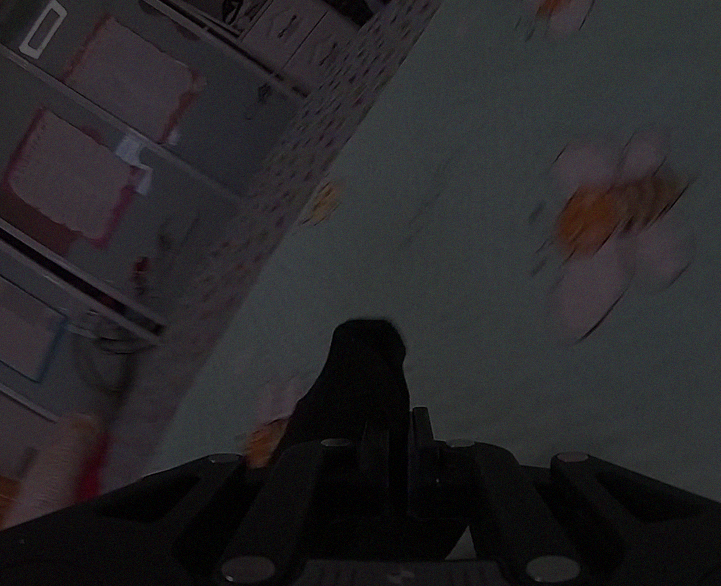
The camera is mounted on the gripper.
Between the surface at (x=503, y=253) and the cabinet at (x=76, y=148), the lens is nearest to the surface at (x=503, y=253).
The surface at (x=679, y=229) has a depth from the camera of 0.2 meters.
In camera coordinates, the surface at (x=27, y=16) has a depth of 1.8 meters.
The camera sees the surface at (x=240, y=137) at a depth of 2.3 meters.
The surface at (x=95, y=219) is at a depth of 2.2 meters.
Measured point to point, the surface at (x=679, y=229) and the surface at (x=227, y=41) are 2.3 meters apart.
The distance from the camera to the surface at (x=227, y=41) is 2.1 meters.
